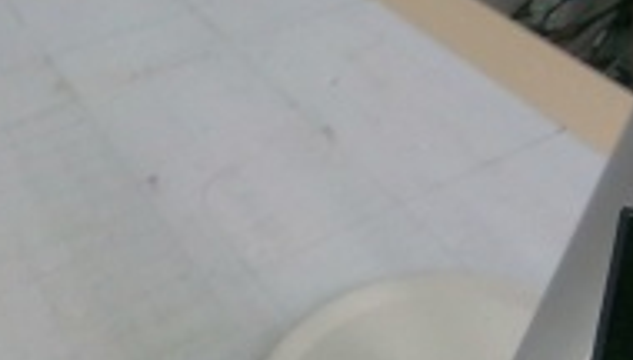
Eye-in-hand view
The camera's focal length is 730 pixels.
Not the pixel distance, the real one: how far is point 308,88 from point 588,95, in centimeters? 19 centimeters
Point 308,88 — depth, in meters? 0.52 meters
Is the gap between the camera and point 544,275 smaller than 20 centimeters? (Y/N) N
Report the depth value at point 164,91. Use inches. 20 inches
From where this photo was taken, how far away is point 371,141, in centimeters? 47 centimeters
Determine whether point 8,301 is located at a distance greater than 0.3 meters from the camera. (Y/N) Y
